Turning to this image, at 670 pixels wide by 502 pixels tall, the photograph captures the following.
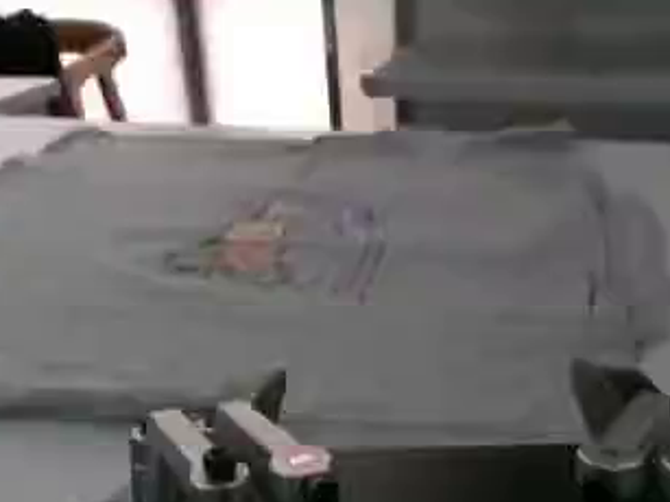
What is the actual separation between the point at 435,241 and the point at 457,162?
0.558 ft

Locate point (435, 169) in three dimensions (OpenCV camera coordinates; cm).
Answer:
(9.1, -7.3, 64.0)

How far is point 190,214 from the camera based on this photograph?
1.921 ft

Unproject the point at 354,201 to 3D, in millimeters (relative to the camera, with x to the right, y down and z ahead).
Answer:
(17, -40, 584)

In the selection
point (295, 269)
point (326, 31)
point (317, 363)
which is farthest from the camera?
point (326, 31)

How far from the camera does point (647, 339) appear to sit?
37.3cm

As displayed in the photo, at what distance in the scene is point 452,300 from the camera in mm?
430

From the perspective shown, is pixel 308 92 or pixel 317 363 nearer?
pixel 317 363

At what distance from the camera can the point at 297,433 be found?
0.34 metres

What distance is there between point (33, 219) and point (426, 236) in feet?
1.03

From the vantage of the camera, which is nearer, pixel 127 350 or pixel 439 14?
pixel 127 350

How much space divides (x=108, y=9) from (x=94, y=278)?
6.213 ft

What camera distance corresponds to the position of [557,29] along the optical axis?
1508mm

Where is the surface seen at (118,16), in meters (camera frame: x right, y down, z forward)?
(-0.625, -0.686, 2.170)

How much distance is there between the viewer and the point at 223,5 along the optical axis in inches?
79.23

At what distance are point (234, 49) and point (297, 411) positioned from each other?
6.040 feet

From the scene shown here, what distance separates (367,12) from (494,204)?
1408mm

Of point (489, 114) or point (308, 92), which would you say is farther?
point (308, 92)

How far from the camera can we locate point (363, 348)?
0.39 metres

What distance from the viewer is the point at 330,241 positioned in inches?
20.51

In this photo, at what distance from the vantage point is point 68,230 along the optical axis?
57.6 centimetres

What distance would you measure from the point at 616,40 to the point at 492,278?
1171 mm

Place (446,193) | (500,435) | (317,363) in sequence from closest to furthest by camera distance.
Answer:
(500,435), (317,363), (446,193)
